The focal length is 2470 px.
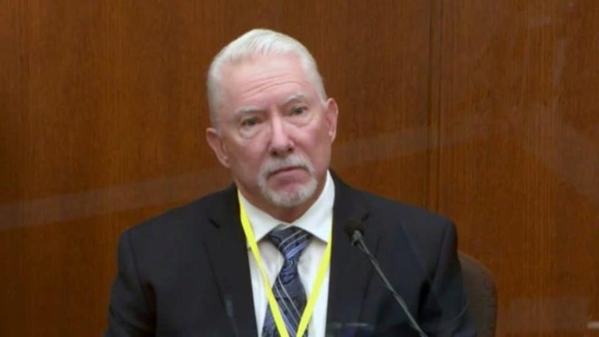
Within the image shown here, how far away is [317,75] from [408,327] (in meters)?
0.73

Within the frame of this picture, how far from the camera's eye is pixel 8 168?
9172 millimetres

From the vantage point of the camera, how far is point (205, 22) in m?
8.90

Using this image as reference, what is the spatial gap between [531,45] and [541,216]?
602mm

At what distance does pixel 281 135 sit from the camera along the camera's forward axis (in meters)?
5.81

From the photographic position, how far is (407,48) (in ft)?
28.7

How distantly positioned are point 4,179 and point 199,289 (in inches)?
132

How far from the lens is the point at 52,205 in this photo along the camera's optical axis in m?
9.14

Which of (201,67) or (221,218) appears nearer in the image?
(221,218)

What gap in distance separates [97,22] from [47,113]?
392mm

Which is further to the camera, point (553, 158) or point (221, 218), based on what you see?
point (553, 158)

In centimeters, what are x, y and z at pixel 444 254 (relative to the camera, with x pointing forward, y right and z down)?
(599, 35, 21)

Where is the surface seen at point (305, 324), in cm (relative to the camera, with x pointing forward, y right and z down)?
(569, 1, 36)

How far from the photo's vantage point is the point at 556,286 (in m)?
8.70

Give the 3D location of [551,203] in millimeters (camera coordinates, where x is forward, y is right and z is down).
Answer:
(8648, 880, 121)

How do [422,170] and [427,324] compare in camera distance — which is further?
[422,170]

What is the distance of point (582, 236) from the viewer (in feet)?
28.3

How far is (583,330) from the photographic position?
8703 mm

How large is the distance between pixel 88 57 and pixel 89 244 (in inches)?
27.7

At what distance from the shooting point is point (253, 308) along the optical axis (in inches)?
230

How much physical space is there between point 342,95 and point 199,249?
2.72 m
